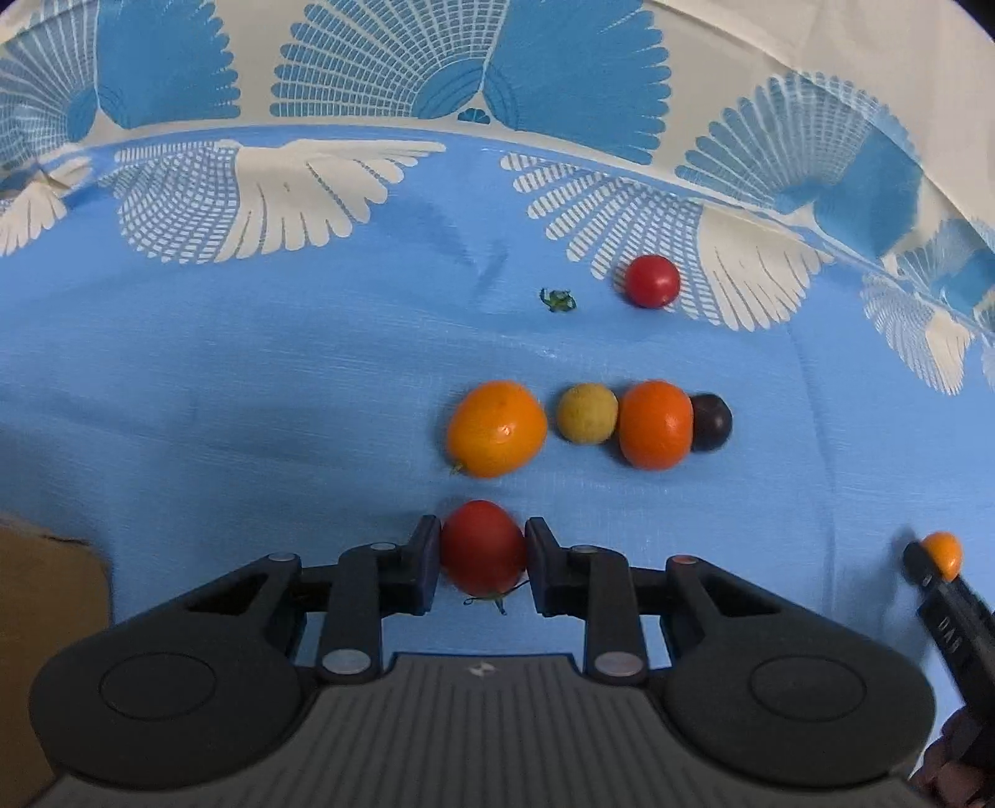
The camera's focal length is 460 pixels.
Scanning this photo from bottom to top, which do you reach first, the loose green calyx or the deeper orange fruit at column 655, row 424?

the deeper orange fruit

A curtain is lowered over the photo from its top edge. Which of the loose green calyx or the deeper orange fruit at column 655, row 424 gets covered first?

the loose green calyx

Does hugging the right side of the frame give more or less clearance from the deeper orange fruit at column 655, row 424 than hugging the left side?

less

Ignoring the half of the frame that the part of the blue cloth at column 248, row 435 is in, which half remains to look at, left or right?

right

